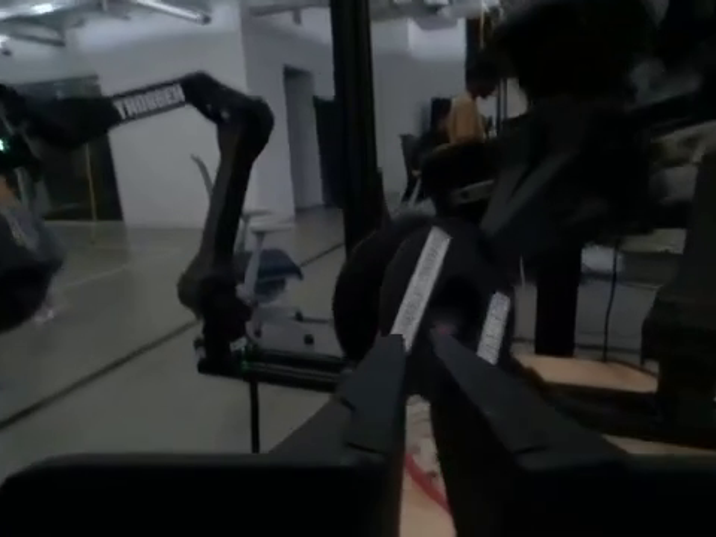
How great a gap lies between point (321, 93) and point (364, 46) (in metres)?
5.751

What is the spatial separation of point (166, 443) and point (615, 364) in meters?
1.684

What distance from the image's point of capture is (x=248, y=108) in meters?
0.618

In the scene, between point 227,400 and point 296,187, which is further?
point 296,187

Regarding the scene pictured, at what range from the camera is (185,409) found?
2.071m

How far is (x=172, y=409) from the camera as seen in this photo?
2079 mm

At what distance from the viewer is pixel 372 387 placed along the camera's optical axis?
0.076m

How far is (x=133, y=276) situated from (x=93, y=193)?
6.748 ft

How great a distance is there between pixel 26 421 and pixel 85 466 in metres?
2.543

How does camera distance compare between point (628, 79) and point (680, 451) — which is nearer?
point (628, 79)

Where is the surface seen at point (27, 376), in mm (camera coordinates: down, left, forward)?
(552, 1683, 2484)

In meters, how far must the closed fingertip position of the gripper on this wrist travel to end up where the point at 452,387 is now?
0.025

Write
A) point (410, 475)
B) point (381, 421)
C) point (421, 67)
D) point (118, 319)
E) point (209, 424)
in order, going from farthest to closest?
point (421, 67)
point (118, 319)
point (209, 424)
point (410, 475)
point (381, 421)

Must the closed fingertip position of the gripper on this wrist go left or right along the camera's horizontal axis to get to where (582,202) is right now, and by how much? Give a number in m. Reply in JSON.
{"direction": "right", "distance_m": 0.082}

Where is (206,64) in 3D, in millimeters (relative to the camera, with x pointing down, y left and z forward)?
(-2161, 1603, 5167)

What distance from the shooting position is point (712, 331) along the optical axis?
454 millimetres

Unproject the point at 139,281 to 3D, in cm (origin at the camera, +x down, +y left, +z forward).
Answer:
(10.6, 182.2, 407.8)

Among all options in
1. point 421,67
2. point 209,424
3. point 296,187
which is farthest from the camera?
point 296,187

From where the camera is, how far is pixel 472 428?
0.075m

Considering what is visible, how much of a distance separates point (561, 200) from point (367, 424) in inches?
6.38

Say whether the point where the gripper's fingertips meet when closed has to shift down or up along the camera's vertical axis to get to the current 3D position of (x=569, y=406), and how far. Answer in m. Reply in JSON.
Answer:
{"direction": "down", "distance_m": 0.137}

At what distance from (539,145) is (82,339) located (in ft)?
10.640

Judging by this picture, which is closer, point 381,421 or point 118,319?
point 381,421

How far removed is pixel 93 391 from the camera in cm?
228.1

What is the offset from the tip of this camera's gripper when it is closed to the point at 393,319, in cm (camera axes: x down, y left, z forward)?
(-0.2, 0.1, 5.1)

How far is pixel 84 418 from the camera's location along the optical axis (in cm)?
205.5

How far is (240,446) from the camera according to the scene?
1782 mm
